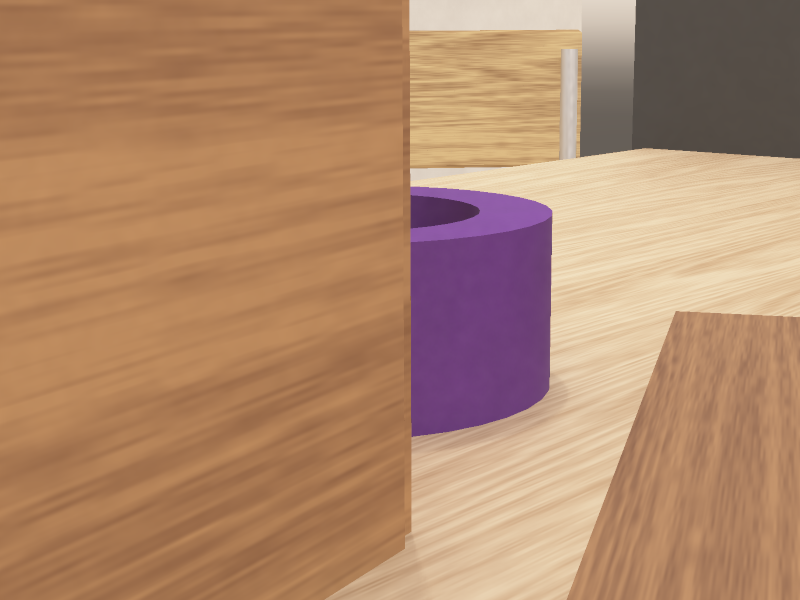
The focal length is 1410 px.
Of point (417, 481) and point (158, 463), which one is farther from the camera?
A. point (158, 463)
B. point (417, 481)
B. point (417, 481)

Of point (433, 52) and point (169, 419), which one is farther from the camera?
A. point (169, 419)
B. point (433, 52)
B. point (433, 52)

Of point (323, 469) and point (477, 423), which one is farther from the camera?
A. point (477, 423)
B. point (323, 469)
A. point (477, 423)

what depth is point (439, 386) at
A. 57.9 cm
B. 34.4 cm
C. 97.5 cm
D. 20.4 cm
B. 34.4 cm

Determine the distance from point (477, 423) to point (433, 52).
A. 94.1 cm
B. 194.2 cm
B. 194.2 cm

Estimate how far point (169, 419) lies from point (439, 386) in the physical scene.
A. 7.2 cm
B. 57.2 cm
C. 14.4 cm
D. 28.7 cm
C. 14.4 cm

